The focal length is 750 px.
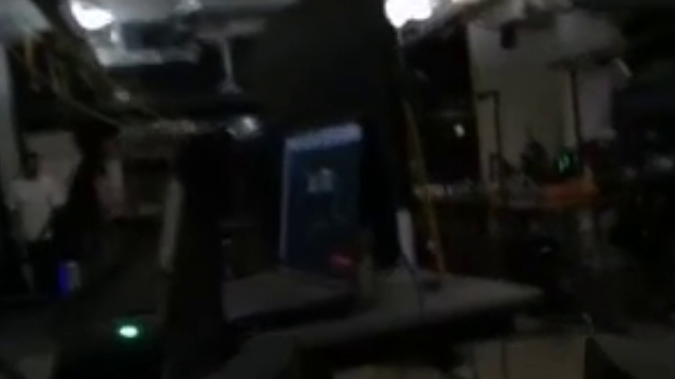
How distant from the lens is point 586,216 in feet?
16.16

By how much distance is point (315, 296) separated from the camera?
1.07 m

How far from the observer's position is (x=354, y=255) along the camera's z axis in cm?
107.5

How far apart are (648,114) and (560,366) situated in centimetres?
175.1

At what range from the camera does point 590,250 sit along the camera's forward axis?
4.87 meters

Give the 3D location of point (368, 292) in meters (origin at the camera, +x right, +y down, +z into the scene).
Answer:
(0.050, 0.163, 1.180)

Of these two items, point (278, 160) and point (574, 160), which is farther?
point (574, 160)

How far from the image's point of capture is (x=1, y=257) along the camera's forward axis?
4834 millimetres

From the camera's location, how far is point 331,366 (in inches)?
38.07

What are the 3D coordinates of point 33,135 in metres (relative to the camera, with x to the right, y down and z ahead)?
(-2.023, -0.356, 5.127)

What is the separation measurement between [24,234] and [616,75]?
4.11 meters

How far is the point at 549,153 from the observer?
5259mm

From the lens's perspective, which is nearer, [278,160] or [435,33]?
[278,160]

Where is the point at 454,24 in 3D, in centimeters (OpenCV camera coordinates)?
(83.0, -116.3, 534.1)

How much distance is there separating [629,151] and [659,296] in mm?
942

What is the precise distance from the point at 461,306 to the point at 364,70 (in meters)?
0.36

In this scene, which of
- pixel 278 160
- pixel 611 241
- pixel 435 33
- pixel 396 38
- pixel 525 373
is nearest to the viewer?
pixel 396 38

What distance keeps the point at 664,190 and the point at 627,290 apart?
68.3cm

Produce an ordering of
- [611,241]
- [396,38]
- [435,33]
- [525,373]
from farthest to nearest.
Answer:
[435,33] → [611,241] → [525,373] → [396,38]

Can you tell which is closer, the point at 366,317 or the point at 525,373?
the point at 366,317

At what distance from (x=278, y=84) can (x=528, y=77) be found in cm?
421.6

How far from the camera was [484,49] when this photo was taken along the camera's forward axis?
5.35m

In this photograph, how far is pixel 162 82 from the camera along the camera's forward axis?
5.43 metres
